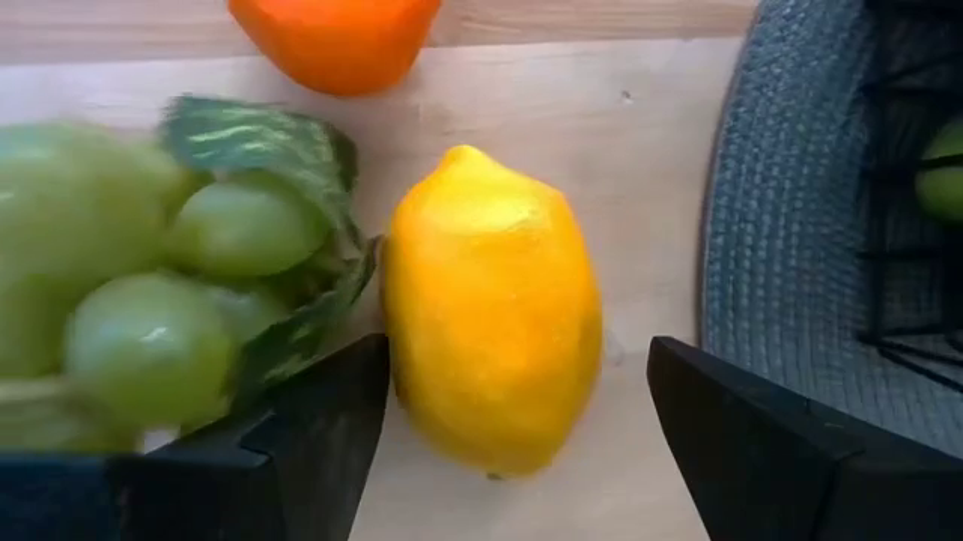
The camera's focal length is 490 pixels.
Prompt: Measuring horizontal pixel position from the image's left edge, is the lemon seen at 492,307 nearer to that edge than the orange fruit seen at 334,38?
Response: no

Prompt: Is it accurate to tell a viewer of this photo that the orange fruit seen at 334,38 sits on the left side of the lemon seen at 492,307?
Response: yes

